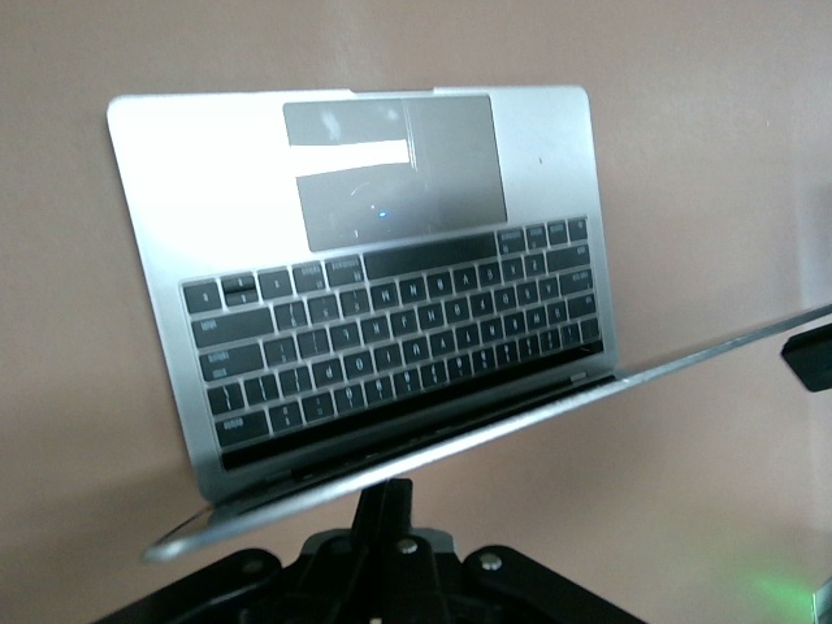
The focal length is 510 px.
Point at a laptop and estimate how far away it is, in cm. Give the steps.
Location: (377, 273)
Edges: (346, 90), (388, 457)
Apparent size = √((388 - 346)² + (457 - 90)²) = 369 px
Actual size ≈ 21.9 cm
Distance = focal length × actual size / apparent size = 510 × 21.9 / 369 = 30.3 cm
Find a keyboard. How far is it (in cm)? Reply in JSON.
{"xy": [304, 345], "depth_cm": 28.7}
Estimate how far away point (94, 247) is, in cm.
24.4
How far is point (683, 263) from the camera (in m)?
0.420
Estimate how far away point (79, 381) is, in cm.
24.5
